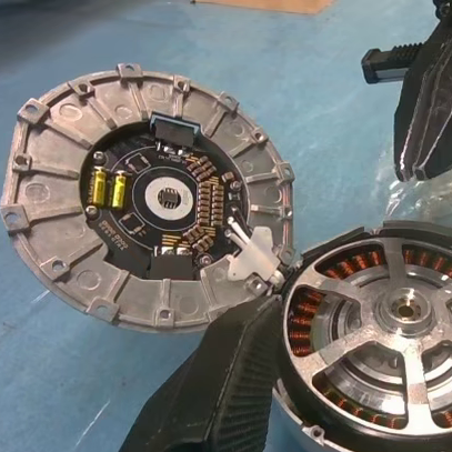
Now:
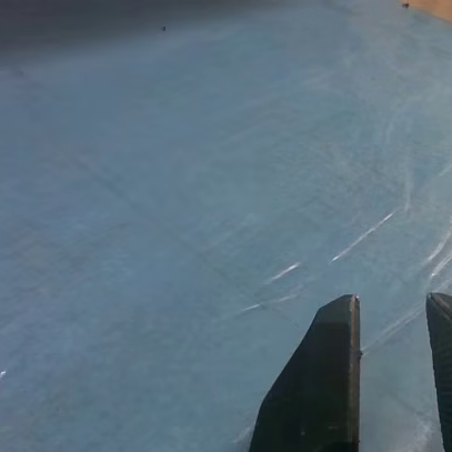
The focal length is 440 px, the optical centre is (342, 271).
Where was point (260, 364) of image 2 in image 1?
[31, 279]
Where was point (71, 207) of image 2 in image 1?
out of view
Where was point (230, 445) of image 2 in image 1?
[3, 325]
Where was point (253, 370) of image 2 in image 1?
[26, 283]
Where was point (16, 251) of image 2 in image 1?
out of view
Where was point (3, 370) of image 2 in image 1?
out of view
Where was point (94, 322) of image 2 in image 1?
out of view
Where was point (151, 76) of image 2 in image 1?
out of view
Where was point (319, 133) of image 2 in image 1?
hidden
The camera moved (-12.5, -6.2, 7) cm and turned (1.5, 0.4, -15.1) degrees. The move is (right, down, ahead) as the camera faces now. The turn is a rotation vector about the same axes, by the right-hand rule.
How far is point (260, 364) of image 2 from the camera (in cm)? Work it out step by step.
In image 1: (31, 279)
Lens distortion: too large to triangulate
Depth ≈ 14.3 cm
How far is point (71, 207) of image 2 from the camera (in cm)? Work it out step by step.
In image 1: out of view, so can't triangulate
Depth ≈ 17.9 cm
